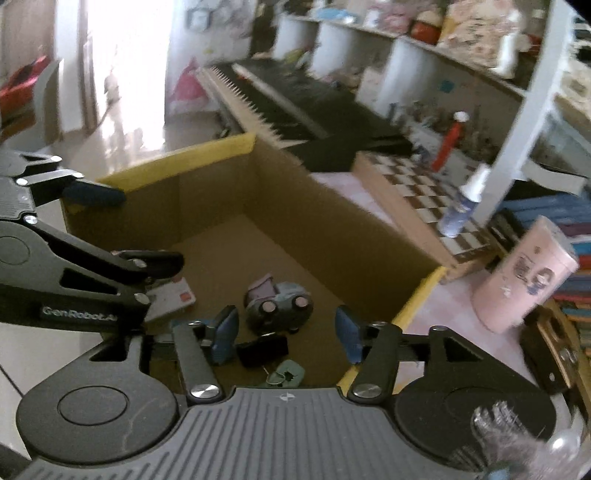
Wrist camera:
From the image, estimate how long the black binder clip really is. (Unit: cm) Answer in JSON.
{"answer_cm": 4.5}
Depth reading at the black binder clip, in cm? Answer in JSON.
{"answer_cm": 22.4}
